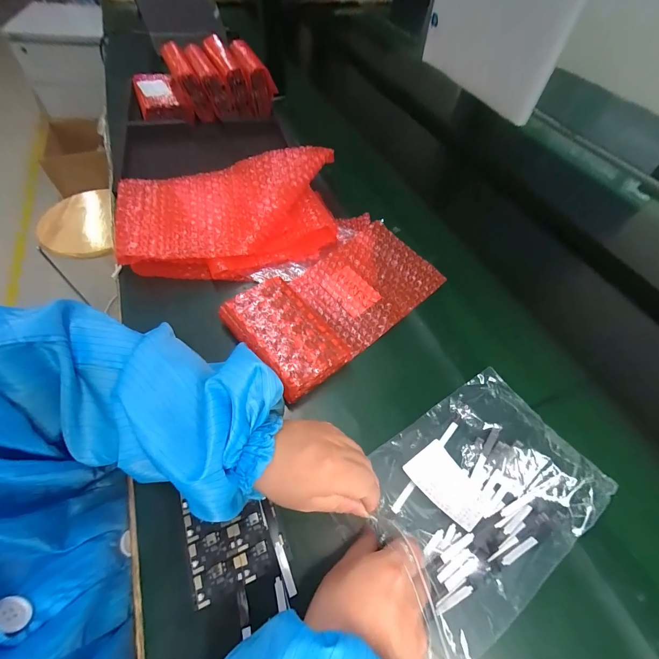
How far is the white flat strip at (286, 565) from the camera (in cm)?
24.6
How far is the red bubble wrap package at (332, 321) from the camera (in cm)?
39.8
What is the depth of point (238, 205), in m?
0.38
